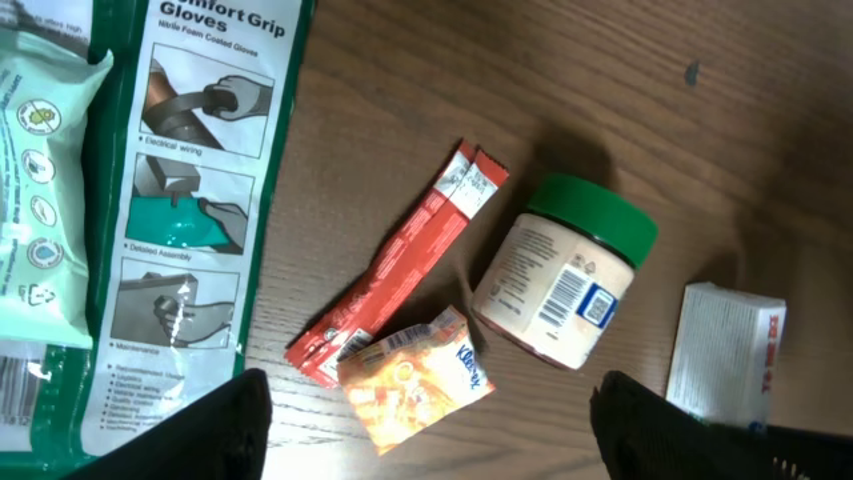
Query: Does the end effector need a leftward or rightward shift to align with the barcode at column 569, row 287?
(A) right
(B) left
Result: (A) right
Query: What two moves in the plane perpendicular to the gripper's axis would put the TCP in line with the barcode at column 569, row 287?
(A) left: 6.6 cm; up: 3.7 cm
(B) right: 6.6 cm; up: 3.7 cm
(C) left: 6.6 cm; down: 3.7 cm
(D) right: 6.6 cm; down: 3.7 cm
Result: (D) right: 6.6 cm; down: 3.7 cm
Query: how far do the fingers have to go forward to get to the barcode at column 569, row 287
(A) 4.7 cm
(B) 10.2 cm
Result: (B) 10.2 cm
